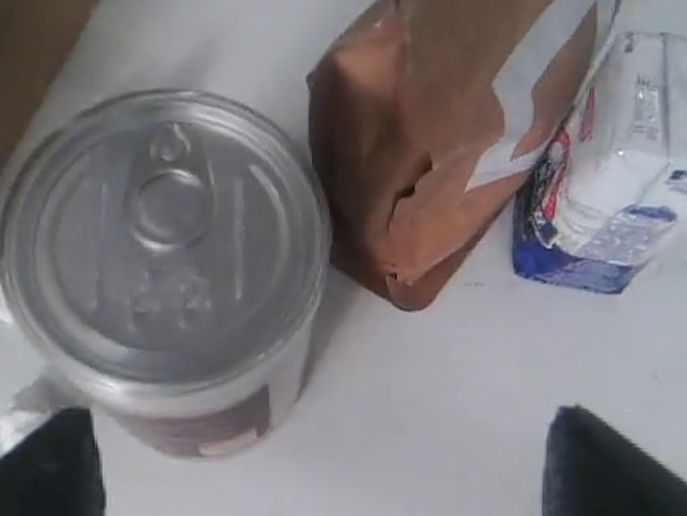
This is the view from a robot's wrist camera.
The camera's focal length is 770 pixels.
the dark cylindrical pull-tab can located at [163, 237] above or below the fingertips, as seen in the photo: above
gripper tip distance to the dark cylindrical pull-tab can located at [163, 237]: 8.0 centimeters
